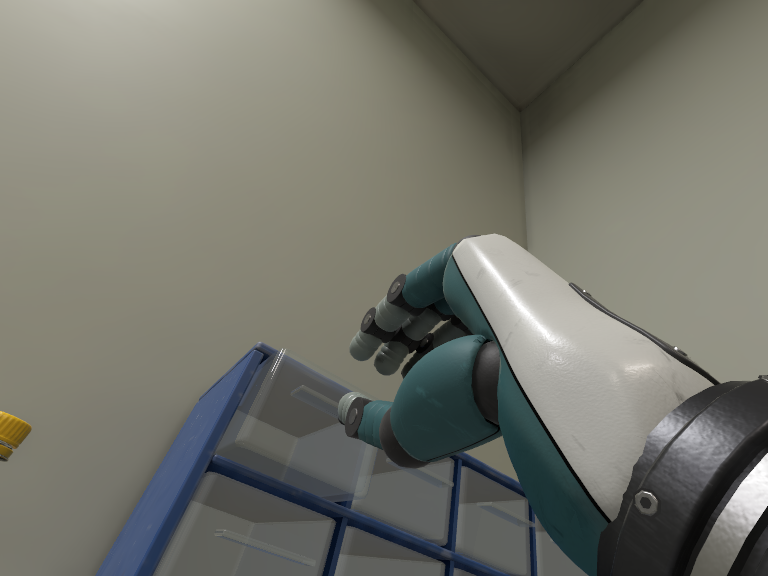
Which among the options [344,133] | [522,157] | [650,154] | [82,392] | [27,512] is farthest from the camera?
[522,157]

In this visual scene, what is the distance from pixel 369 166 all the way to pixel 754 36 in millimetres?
877

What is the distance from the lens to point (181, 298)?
1.361ft

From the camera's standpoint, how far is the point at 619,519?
6.0 centimetres

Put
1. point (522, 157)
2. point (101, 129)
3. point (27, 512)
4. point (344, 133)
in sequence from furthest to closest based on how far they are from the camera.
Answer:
point (522, 157) > point (344, 133) > point (101, 129) > point (27, 512)

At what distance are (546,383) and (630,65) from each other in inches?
56.99

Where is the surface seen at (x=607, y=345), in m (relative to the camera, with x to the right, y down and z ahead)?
(0.045, 0.012, 0.076)

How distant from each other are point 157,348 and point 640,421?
1.375 feet

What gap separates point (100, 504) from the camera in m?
0.30

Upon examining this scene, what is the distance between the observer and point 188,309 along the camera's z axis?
414mm

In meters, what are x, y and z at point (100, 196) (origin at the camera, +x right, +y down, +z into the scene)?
(-0.313, -0.101, 0.412)

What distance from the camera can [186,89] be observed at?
0.55 meters

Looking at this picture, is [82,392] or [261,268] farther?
[261,268]

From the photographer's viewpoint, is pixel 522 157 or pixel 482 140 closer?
pixel 482 140

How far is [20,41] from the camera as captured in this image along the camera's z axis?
0.44 meters

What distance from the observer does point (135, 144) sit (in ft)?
1.52

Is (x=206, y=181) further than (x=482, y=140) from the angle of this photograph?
No

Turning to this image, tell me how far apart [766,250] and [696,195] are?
189 millimetres

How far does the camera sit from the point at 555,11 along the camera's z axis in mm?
1360

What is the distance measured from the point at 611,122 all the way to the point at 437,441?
48.71 inches

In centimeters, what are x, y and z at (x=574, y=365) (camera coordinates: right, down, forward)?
(3.8, 1.6, 7.5)

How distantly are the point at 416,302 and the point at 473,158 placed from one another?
1.03 metres

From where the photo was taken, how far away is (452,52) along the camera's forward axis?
1.44 m
